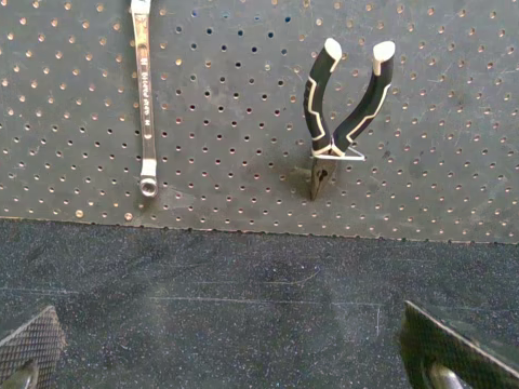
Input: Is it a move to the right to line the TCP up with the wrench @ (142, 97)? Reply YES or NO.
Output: NO
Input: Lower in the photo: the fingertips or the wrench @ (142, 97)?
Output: the fingertips
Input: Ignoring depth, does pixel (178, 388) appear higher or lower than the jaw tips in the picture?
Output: lower
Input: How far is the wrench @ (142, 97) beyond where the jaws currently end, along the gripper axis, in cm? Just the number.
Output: 24.6
